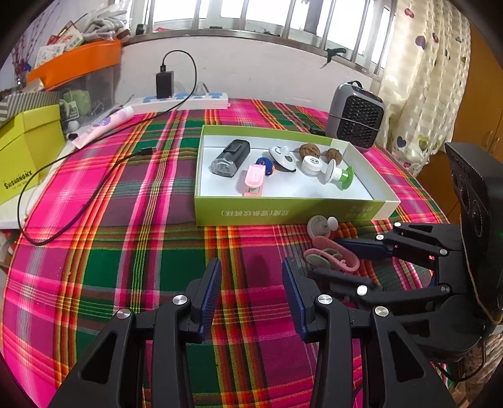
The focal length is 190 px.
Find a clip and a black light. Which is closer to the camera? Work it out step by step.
Clip: at (333, 257), depth ~ 14.6 cm
Black light: at (231, 157), depth ~ 21.0 cm
Comparison: 14.6 < 21.0
Closer: clip
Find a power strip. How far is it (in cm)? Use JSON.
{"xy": [177, 98], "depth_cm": 35.6}
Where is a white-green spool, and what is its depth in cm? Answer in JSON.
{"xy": [338, 173], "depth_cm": 22.6}
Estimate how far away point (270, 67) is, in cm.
47.3
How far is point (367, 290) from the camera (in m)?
0.100
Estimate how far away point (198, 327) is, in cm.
6.6
